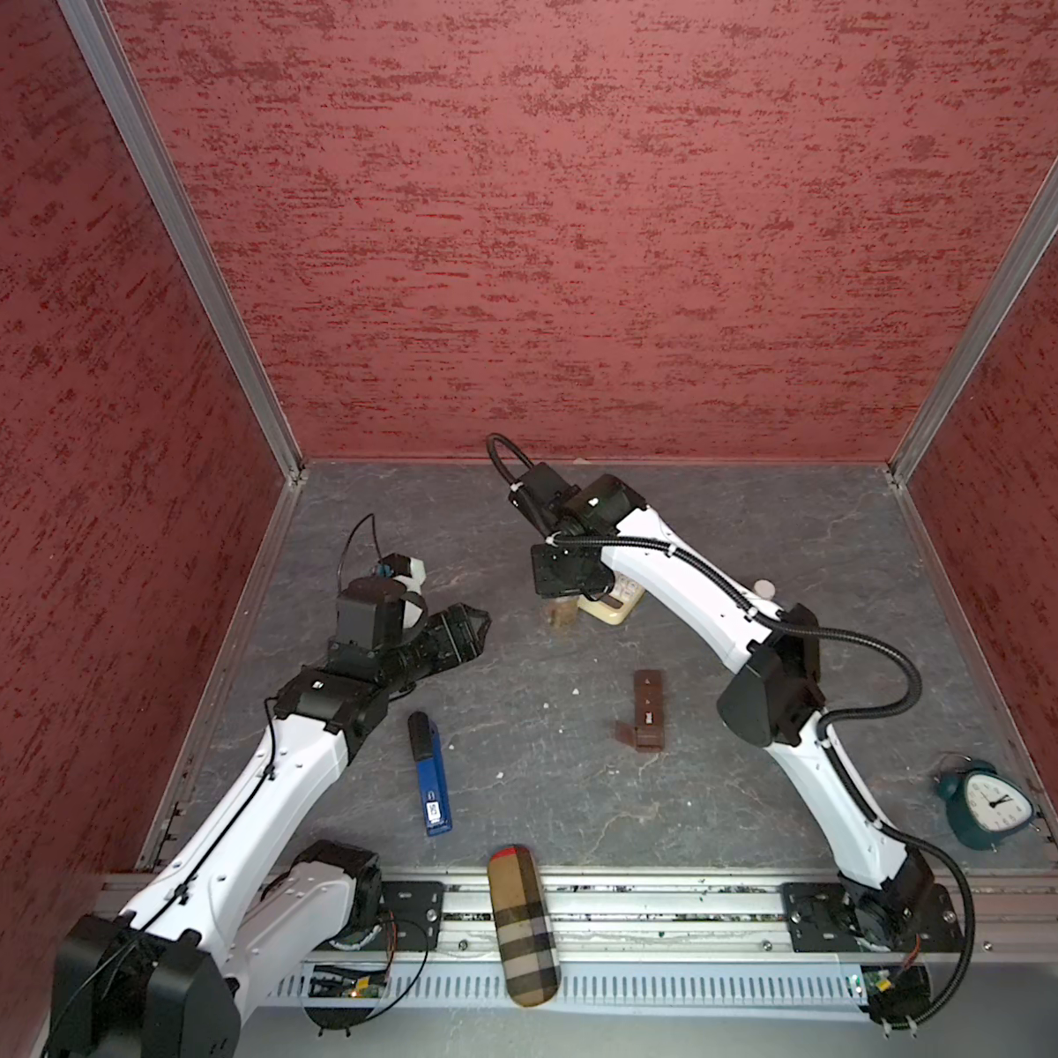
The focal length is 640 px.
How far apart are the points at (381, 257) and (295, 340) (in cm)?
23.1
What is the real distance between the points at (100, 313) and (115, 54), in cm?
29.7
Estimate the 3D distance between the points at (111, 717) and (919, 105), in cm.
125.3
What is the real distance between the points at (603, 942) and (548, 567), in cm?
44.6
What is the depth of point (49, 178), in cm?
69.2
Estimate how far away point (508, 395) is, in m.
1.144
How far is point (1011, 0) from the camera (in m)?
0.713
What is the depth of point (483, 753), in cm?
89.2
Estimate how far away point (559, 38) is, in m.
0.729
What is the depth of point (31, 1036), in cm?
69.2
